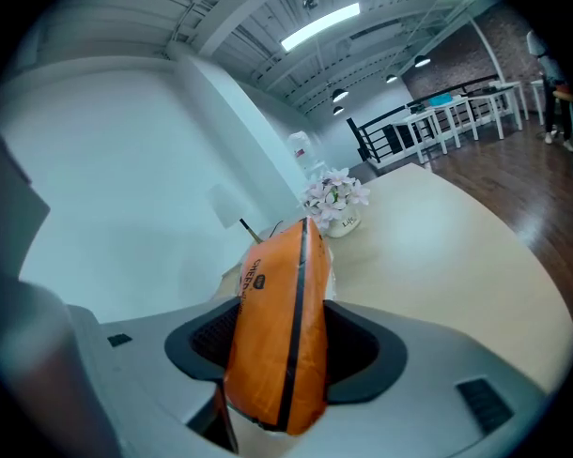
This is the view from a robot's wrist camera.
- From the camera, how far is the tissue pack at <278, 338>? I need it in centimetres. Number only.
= 7.4
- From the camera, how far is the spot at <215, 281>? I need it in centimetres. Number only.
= 66.3
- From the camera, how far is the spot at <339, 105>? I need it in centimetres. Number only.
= 372.0
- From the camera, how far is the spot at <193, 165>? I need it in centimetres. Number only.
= 75.9
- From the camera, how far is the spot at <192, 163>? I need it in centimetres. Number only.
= 75.7
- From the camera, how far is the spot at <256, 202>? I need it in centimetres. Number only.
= 113.3
